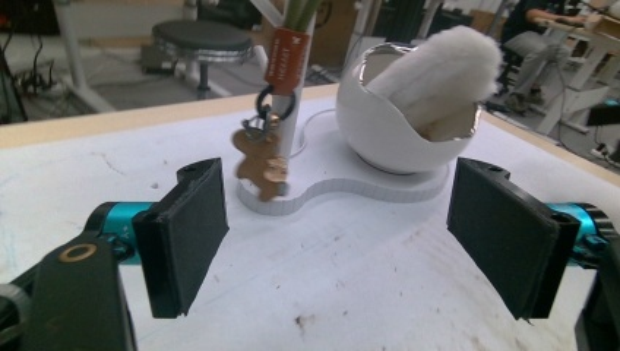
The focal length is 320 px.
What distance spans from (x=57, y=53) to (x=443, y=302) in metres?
2.31

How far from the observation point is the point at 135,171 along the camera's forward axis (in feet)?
0.86

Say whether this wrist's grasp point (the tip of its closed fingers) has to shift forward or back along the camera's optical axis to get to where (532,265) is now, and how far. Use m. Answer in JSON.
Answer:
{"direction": "back", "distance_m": 0.042}

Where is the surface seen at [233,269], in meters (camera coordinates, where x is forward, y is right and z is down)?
(0.207, -0.050, 0.062)

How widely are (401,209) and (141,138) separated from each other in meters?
0.26

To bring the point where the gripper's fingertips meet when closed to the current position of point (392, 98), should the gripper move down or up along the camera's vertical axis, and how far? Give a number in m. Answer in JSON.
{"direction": "up", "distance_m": 0.070}

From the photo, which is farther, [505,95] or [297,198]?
[505,95]

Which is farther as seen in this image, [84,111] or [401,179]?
[84,111]

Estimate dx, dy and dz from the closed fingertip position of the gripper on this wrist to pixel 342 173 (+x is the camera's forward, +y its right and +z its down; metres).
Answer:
(0.185, 0.021, -0.010)

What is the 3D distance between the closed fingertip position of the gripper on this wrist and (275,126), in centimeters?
11.2

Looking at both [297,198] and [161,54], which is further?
[161,54]

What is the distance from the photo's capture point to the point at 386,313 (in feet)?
0.67

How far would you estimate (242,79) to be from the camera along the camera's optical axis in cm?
210.8

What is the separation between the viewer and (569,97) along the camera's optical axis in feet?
7.80

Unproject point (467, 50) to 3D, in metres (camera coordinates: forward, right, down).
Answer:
(0.235, 0.117, -0.093)

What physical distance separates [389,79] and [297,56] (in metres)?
0.09

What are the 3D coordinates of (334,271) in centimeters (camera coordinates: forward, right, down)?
(22.2, 1.7, 6.7)

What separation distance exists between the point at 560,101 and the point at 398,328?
2965mm

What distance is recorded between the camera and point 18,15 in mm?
1876

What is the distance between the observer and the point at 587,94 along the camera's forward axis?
7.923ft

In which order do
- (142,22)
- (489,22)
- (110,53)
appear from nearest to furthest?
1. (142,22)
2. (110,53)
3. (489,22)

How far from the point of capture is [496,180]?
0.09 m

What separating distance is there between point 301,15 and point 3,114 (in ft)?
5.13

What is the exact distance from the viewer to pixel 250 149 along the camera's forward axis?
21.3 cm

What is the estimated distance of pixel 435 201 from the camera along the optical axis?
316 millimetres

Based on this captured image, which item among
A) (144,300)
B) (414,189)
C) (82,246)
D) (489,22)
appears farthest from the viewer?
(489,22)

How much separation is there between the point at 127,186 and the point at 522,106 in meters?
3.48
